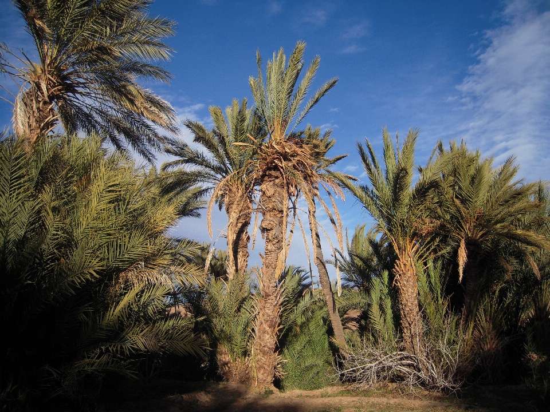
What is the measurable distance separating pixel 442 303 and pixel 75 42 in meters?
11.7

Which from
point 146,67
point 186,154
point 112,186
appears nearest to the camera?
point 112,186

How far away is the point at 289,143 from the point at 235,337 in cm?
586

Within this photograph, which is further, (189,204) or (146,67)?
(189,204)

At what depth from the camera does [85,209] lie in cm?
666

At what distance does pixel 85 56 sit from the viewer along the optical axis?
9359 mm

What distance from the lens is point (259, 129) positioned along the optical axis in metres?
14.5

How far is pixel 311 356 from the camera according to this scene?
11711 mm

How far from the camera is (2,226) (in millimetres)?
5586

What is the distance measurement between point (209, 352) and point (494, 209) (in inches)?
361

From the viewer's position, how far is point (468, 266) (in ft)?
32.8

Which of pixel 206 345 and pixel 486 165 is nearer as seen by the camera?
pixel 206 345

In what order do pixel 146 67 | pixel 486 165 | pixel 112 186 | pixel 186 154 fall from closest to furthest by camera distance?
pixel 112 186
pixel 486 165
pixel 146 67
pixel 186 154

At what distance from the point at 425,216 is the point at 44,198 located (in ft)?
29.7

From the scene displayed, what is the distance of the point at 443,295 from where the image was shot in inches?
420

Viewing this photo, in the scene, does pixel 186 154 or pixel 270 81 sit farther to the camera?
pixel 186 154

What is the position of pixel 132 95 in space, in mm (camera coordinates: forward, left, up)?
(10203, 3897, 3022)

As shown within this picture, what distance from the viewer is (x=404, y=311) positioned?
9930 millimetres

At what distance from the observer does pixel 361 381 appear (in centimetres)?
1035

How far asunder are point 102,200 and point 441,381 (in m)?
8.64

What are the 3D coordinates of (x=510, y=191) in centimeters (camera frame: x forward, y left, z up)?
(979, -617, 38)

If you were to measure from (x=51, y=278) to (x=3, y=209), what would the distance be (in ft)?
4.19

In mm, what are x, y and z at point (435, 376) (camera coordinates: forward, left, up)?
(9094, -3905, -4141)
